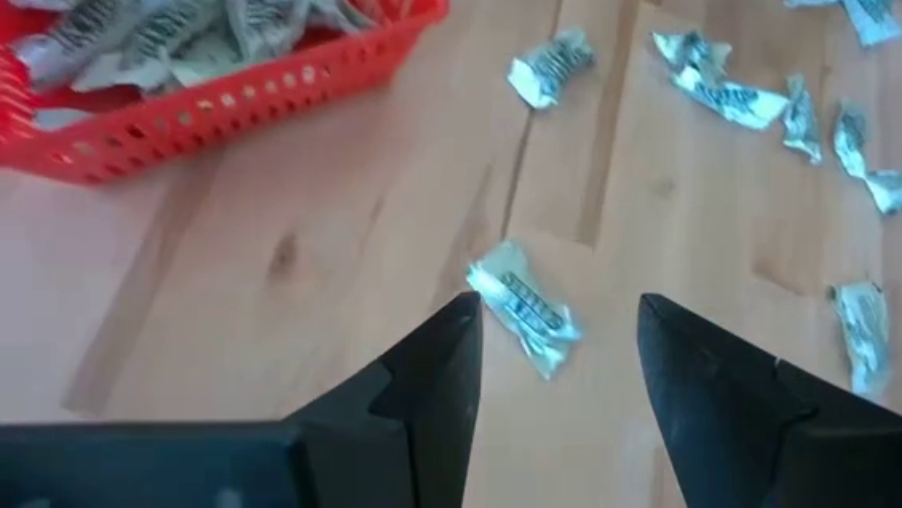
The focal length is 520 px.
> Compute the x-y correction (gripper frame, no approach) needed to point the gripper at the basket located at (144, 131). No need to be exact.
13 centimeters to the left and 3 centimeters up.
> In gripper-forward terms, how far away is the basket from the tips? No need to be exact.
Around 6 centimeters.
